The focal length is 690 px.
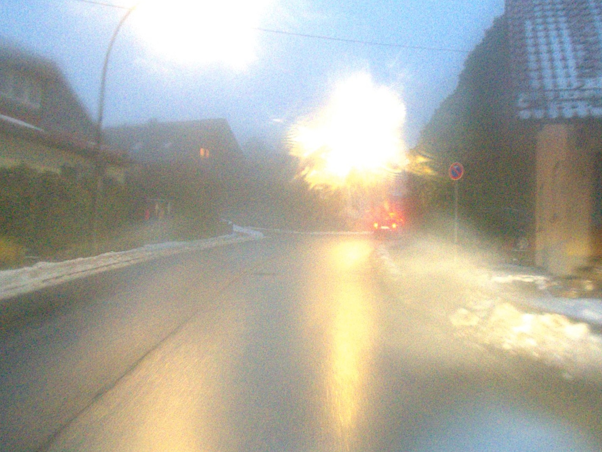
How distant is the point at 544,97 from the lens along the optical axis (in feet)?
39.3

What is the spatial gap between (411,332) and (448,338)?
2.05ft

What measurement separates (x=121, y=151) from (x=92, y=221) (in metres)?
5.61

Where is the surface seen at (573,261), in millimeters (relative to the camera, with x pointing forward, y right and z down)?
(13253, 5341, 657)

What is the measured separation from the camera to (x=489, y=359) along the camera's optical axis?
752 centimetres

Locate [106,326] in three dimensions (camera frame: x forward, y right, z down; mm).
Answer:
(9226, -2560, 1267)

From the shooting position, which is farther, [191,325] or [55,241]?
[55,241]

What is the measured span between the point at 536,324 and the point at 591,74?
621cm

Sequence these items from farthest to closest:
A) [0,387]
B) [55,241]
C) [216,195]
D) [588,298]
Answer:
[216,195] → [55,241] → [588,298] → [0,387]

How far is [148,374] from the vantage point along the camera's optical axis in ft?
22.0

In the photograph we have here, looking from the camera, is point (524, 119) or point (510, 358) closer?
point (510, 358)

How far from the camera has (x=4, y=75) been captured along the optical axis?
21.3m

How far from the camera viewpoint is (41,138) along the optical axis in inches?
835

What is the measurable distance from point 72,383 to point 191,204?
83.0 feet

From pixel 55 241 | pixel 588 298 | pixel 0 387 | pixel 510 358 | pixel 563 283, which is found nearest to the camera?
pixel 0 387

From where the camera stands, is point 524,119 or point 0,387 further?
point 524,119

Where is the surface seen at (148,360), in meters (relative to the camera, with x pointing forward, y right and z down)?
(7.22, -1.58, 1.33)

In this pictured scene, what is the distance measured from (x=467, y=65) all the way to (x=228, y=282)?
17068 millimetres

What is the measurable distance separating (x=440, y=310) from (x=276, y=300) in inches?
118

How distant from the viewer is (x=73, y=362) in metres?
7.05

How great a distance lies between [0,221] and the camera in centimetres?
1513

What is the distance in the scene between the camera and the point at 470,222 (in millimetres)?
17433

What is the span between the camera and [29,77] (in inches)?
870
